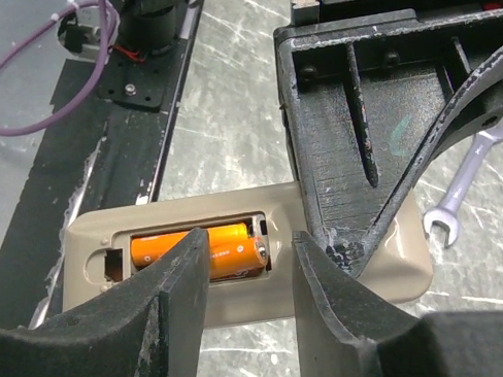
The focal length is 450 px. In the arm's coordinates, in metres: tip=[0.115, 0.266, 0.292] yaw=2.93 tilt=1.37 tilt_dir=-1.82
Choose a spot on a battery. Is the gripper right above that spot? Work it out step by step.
Battery: at (237, 259)
Spot straight below the gripper: (247, 243)
Gap right in the picture ~ -0.003 m
Gap up in the picture ~ -0.006 m
Picture right, in the arm's axes = (cos(yaw), sin(yaw)) = (cos(2.93), sin(2.93)) = (-0.978, 0.210)
Picture up, in the arm's axes = (-sin(yaw), cos(yaw)) = (-0.210, -0.978)
Move = gap right * picture right + gap up * picture up = -0.003 * (-0.978, 0.210) + (-0.006) * (-0.210, -0.978) = (0.004, 0.005) m
Goal = tip + move = (0.115, 0.266) + (0.004, 0.005) = (0.119, 0.271) m
Distance to move = sqrt(0.004**2 + 0.005**2) = 0.006 m
Lined up (within 0.02 m)? 0.006 < 0.02, so yes
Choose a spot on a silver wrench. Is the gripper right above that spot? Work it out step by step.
Silver wrench: at (441, 216)
Spot straight below the gripper: (247, 243)
Gap right in the picture ~ 0.264 m
Gap up in the picture ~ 0.154 m
Picture right, in the arm's axes = (cos(yaw), sin(yaw)) = (cos(2.93), sin(2.93)) = (-0.978, 0.210)
Picture up, in the arm's axes = (-sin(yaw), cos(yaw)) = (-0.210, -0.978)
Move = gap right * picture right + gap up * picture up = 0.264 * (-0.978, 0.210) + 0.154 * (-0.210, -0.978) = (-0.291, -0.095) m
Goal = tip + move = (0.115, 0.266) + (-0.291, -0.095) = (-0.176, 0.171) m
Distance to move = sqrt((-0.291)**2 + (-0.095)**2) = 0.306 m
Lined up (within 0.02 m)? 0.306 >= 0.02, so no
